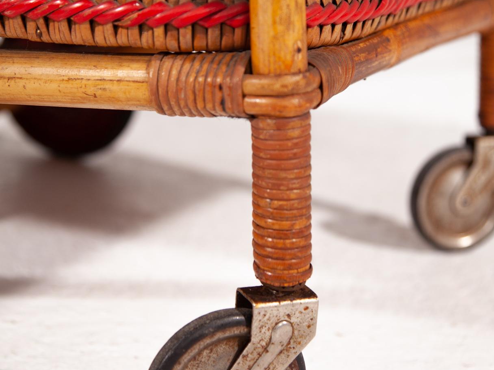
the swivel caster bracket at x=267, y=344 to the rattan wrapped leg at x=281, y=199 straight line (centimeters): 7
the swivel caster bracket at x=267, y=344 depth from viewpoint (centimeters): 69
range delta point x=469, y=15 minus point x=189, y=82 (centimeters): 20
the rattan wrapped leg at x=281, y=199 camera depth (centimeters): 69
